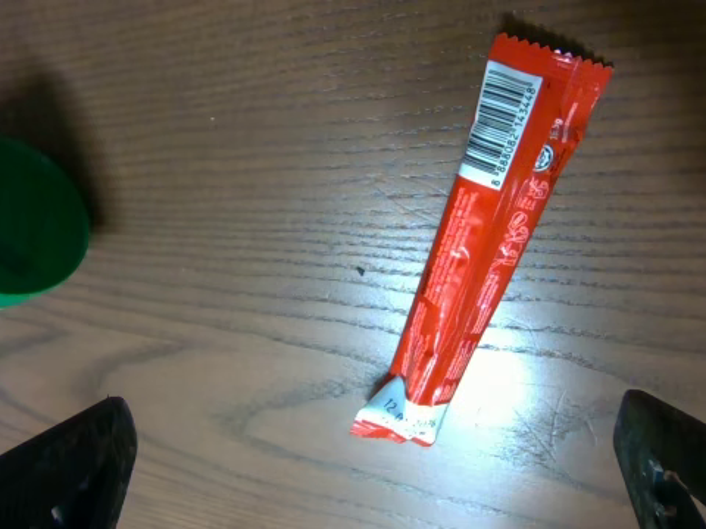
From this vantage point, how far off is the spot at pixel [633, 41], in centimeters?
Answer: Roughly 12.4 cm.
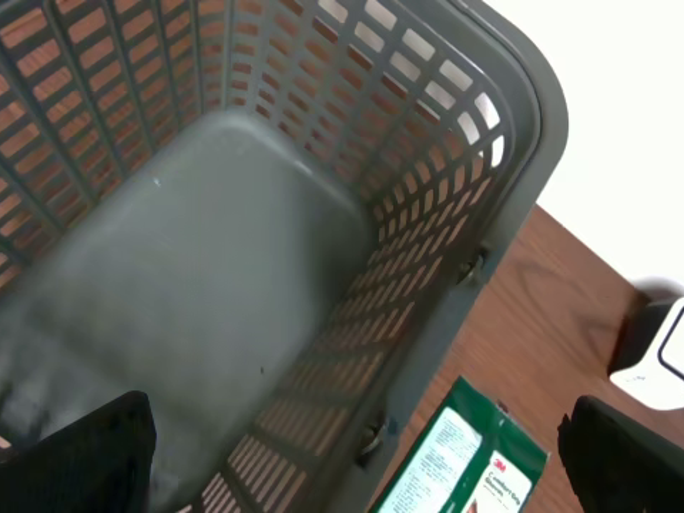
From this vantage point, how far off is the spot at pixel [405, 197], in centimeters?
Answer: Roughly 44.8 cm.
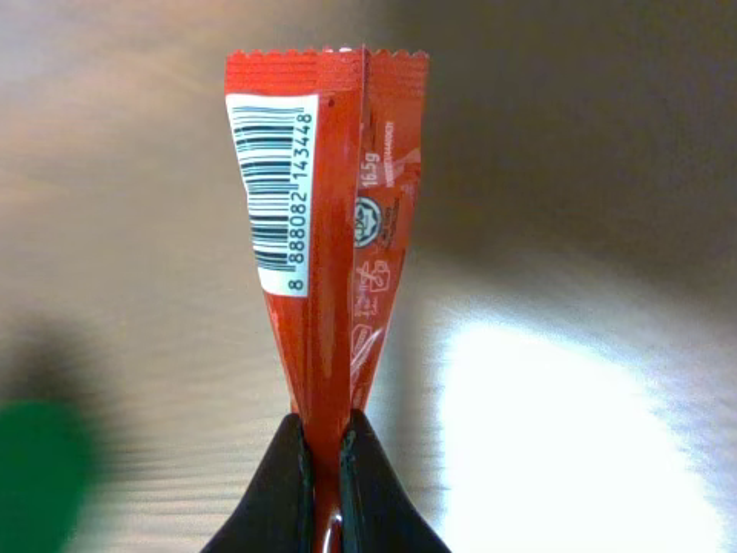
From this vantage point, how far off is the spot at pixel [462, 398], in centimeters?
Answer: Roughly 13.5 cm.
